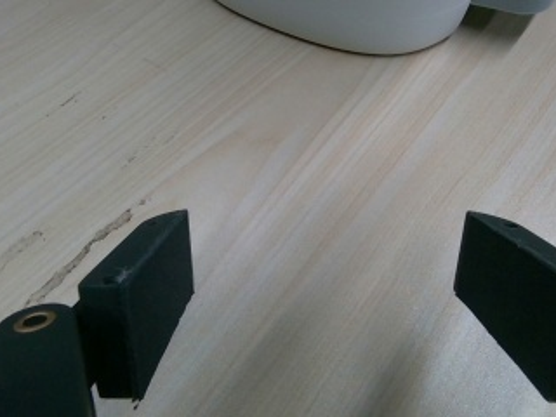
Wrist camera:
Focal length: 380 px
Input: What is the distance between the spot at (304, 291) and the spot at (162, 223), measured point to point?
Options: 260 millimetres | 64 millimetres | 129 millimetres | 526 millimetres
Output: 64 millimetres
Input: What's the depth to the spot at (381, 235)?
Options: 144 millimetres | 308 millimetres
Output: 144 millimetres
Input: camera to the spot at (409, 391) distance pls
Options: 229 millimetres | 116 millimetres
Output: 116 millimetres
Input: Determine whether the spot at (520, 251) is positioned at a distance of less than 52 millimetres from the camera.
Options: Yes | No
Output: No
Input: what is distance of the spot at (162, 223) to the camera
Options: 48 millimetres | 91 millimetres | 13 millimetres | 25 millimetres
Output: 91 millimetres
